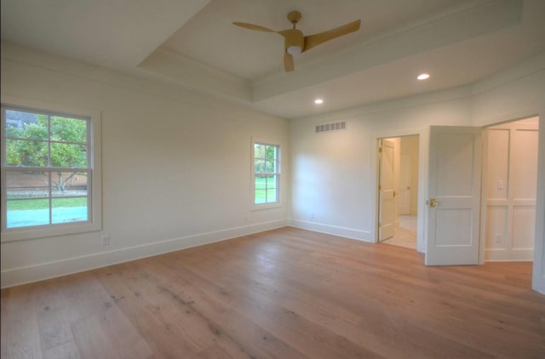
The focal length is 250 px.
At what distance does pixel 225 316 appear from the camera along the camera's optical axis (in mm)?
2168

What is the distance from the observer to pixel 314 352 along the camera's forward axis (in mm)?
1747

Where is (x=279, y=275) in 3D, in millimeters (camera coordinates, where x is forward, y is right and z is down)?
(3055, 90, 1193)

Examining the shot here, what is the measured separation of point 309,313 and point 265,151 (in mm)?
3776

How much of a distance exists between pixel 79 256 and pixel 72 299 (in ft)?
2.66

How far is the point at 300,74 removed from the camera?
12.4 feet

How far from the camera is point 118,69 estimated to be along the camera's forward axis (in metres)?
3.22

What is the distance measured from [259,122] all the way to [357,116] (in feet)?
6.47

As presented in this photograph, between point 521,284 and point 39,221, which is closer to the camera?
point 39,221

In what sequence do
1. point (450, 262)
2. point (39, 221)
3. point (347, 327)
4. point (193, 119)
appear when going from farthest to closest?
point (193, 119) > point (450, 262) > point (347, 327) > point (39, 221)

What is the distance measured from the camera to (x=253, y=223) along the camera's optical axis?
5.16m

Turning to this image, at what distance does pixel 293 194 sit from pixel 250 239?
5.49ft

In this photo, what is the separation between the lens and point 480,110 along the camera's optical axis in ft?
11.4

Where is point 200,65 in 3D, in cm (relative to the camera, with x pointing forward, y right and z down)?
(376, -110, -174)

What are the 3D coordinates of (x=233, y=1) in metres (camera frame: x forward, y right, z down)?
(2.41, -0.38, -1.76)

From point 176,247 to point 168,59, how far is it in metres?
2.83

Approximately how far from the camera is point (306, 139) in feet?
18.2

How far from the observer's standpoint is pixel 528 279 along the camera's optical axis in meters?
2.92

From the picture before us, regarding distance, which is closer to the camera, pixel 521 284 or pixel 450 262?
pixel 521 284

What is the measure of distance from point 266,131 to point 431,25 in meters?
3.35

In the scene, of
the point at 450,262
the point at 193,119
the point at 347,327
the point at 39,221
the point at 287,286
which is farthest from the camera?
the point at 193,119

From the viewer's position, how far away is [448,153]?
3439 mm

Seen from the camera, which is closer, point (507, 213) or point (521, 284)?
point (521, 284)
